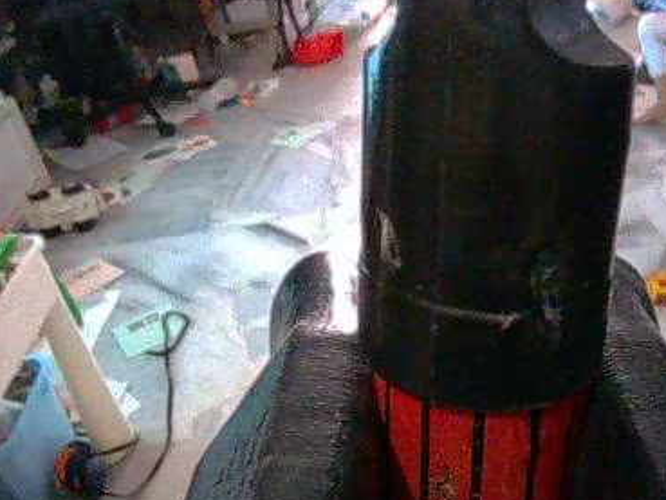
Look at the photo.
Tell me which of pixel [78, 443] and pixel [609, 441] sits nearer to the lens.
Pixel [609, 441]
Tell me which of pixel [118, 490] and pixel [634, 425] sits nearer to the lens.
Pixel [634, 425]
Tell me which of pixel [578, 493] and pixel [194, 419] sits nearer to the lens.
Pixel [578, 493]
